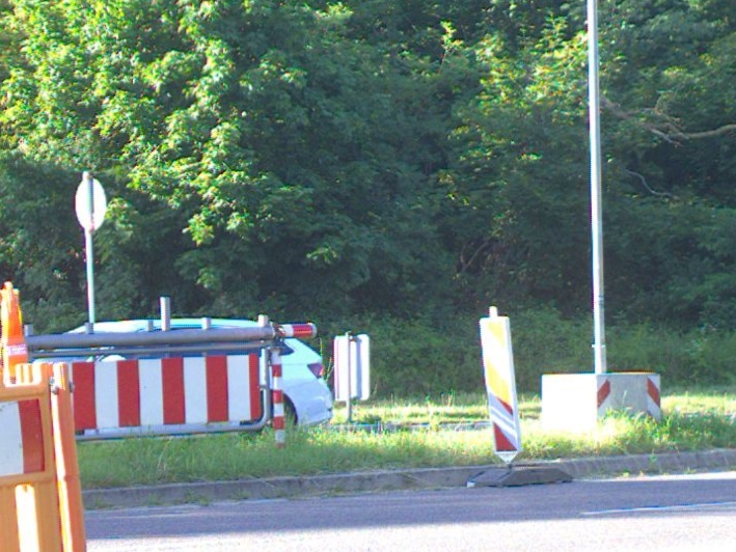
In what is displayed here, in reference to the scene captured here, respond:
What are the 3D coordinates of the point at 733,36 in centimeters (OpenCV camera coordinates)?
(710, -461, 6904)

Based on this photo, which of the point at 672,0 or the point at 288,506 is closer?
the point at 288,506

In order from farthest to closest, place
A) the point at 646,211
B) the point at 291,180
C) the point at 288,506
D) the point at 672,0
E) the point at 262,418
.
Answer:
the point at 672,0
the point at 646,211
the point at 291,180
the point at 262,418
the point at 288,506

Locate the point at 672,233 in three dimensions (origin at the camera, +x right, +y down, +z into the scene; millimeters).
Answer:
(5202, -718, 60858)

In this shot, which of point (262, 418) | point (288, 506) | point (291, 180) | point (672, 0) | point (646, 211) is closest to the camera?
point (288, 506)

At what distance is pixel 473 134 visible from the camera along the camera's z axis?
69528mm

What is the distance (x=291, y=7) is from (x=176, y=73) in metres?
2.26

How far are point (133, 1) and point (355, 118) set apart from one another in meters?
3.92

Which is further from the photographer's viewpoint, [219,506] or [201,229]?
[201,229]

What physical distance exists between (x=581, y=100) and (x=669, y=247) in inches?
131

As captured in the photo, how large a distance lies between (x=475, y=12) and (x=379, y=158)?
1098 cm

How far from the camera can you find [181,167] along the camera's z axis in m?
55.0

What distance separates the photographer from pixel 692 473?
2811cm

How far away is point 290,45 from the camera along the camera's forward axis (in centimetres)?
5528

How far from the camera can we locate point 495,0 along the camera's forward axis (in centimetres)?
6719

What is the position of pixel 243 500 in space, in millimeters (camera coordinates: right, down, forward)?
(-906, 1624, 25906)

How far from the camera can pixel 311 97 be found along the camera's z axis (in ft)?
181

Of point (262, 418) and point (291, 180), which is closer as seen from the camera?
point (262, 418)

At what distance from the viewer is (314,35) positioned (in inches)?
2190

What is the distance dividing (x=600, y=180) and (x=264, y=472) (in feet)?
115

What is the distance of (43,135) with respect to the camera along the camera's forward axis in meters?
60.1

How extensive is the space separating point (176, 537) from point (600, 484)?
19.1ft

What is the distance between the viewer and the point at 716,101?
2490 inches
